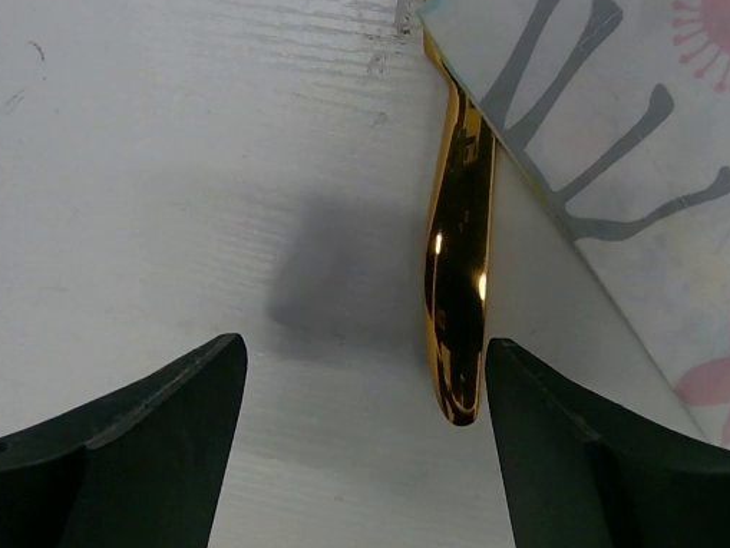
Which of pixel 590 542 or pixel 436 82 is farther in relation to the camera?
pixel 436 82

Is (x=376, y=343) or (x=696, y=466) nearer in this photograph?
(x=696, y=466)

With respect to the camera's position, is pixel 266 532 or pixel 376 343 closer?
pixel 376 343

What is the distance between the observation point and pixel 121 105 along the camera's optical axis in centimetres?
14.9

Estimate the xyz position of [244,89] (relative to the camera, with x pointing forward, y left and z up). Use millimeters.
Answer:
(142, 30, 46)

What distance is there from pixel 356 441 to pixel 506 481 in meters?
0.063

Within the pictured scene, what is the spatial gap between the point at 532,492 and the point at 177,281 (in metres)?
0.113

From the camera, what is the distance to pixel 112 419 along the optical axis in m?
0.089

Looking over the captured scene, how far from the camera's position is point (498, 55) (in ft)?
0.425

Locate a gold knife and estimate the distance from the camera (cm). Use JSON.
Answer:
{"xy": [456, 261], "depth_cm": 14.6}

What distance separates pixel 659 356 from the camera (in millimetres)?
149

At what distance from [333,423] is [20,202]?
0.112 meters

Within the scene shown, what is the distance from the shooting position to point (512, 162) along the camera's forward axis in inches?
5.44

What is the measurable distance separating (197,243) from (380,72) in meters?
0.069

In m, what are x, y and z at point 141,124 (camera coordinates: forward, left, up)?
(0.150, 0.059, 0.039)

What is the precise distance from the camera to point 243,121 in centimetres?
14.5

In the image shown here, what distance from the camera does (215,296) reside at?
16.4 centimetres

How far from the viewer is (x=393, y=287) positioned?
6.09 inches
